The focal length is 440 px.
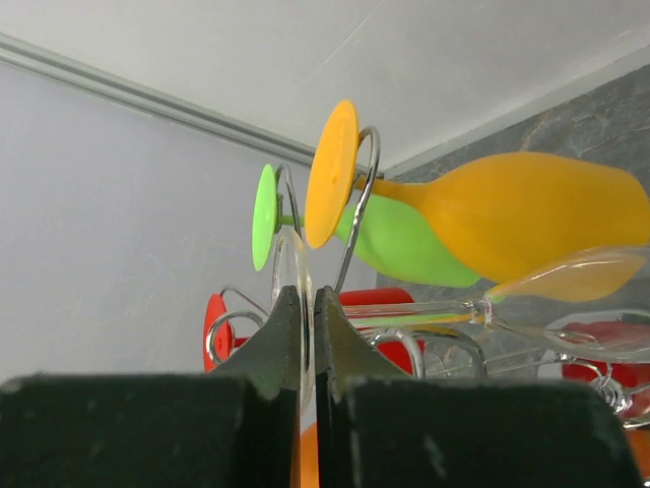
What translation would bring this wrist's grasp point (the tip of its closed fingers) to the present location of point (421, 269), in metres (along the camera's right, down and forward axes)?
(0.075, 0.001, 0.169)

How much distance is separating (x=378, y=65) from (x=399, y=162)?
0.256 metres

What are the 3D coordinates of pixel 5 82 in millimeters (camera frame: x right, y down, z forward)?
(-448, -226, 601)

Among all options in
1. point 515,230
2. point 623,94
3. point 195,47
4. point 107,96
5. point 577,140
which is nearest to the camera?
point 515,230

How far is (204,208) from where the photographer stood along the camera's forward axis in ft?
2.335

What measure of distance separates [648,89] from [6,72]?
78.8 centimetres

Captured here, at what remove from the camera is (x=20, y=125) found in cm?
60.3

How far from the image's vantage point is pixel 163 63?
0.609 m

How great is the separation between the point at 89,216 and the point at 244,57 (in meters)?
0.317

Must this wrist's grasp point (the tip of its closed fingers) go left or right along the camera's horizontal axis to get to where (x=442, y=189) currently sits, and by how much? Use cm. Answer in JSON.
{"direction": "right", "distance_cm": 6.6}

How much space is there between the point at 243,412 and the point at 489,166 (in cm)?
23.3

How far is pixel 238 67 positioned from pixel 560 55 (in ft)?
1.298

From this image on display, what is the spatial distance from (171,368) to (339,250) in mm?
352

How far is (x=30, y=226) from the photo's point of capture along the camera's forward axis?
0.593 metres

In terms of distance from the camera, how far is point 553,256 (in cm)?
21.8

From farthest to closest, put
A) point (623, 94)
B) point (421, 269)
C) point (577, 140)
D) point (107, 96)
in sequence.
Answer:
point (107, 96), point (577, 140), point (623, 94), point (421, 269)

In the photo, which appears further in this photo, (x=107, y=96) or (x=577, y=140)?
(x=107, y=96)

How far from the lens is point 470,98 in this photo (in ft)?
1.932

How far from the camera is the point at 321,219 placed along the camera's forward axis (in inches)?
8.93

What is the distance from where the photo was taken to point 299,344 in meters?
0.095

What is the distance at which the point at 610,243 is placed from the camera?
22.5cm

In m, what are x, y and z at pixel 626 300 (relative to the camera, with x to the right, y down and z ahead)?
(0.123, 0.023, 0.181)

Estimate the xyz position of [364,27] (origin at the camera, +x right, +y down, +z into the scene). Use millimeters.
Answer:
(44, -243, 494)

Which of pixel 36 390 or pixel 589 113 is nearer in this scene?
pixel 36 390

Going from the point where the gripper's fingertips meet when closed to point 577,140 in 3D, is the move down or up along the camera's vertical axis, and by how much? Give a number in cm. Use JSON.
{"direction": "up", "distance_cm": 13.0}

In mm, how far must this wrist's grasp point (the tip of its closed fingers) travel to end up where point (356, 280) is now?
664

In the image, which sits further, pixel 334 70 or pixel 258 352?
pixel 334 70
